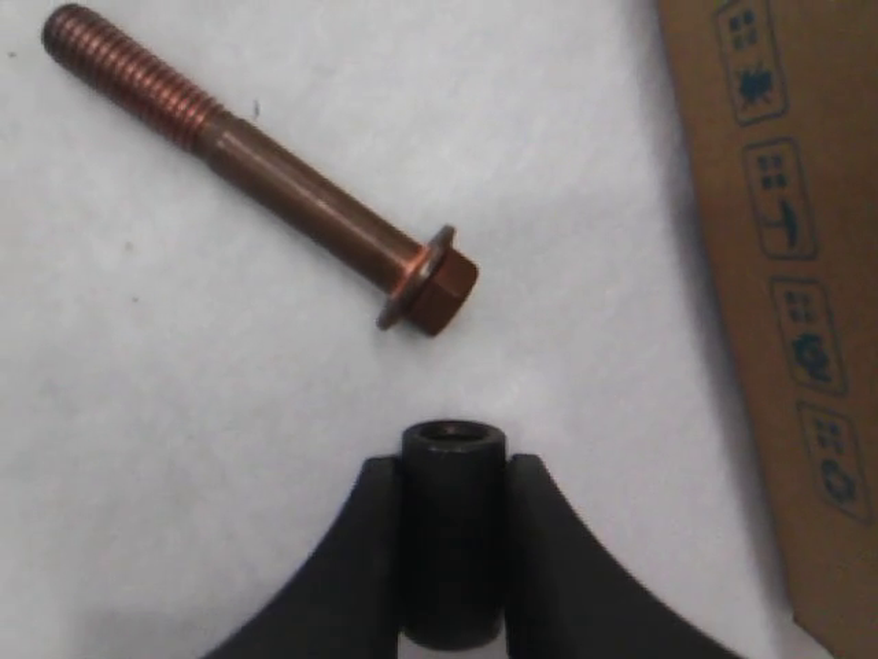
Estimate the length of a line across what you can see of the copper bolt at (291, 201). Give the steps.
Actual span ≈ 7.2 cm
Edge pixels: (48, 54), (461, 304)
Span in pixels = √((461 - 48)² + (304 - 54)²) = 483 px
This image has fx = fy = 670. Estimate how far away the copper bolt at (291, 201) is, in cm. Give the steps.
Distance from the camera = focal length × actual span / span in pixels = 670 × 7.2 / 483 = 10.0 cm
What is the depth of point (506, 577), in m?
0.107
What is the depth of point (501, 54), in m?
0.118
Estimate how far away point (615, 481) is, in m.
0.131
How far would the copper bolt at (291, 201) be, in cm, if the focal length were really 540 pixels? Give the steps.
Distance from the camera = focal length × actual span / span in pixels = 540 × 7.2 / 483 = 8.0 cm
